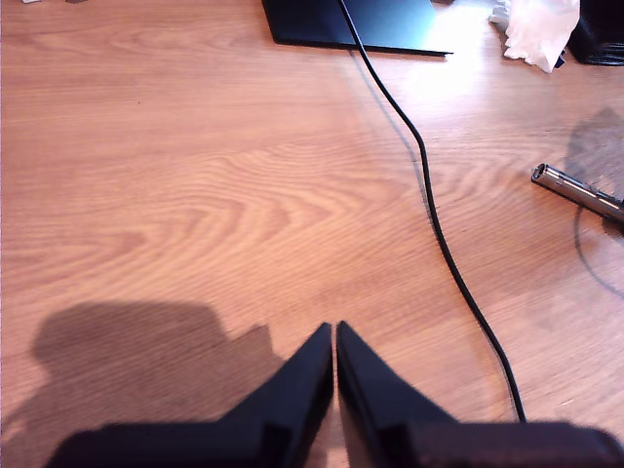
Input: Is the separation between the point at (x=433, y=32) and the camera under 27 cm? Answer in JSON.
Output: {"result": false}
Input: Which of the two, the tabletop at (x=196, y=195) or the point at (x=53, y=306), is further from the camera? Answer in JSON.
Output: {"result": "tabletop at (x=196, y=195)"}
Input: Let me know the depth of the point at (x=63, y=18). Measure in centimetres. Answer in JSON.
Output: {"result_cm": 31}
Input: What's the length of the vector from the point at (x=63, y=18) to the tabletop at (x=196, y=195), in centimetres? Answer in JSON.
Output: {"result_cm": 17}
